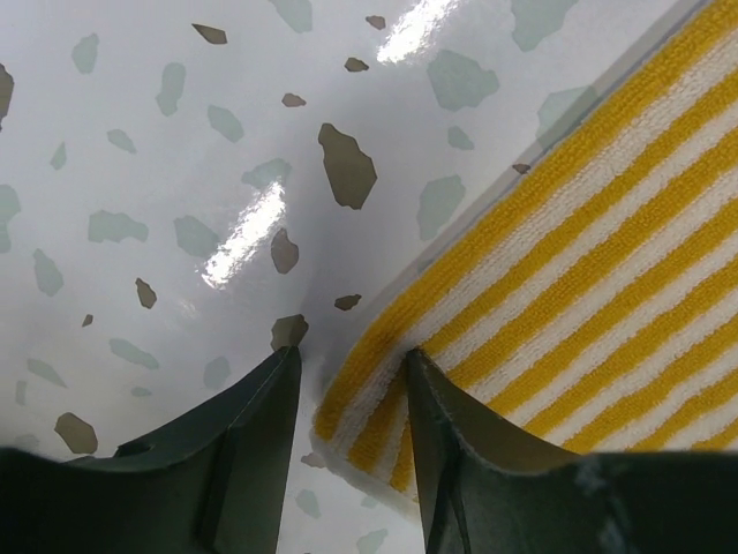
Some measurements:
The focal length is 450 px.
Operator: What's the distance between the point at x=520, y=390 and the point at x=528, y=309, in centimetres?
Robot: 3.1 centimetres
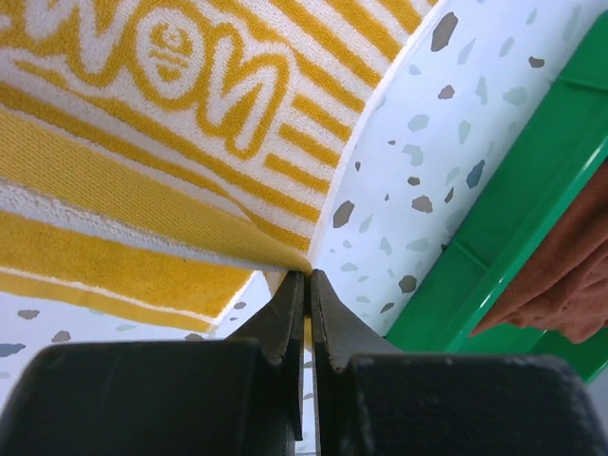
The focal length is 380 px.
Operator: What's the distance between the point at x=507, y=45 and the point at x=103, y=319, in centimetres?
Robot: 29.6 centimetres
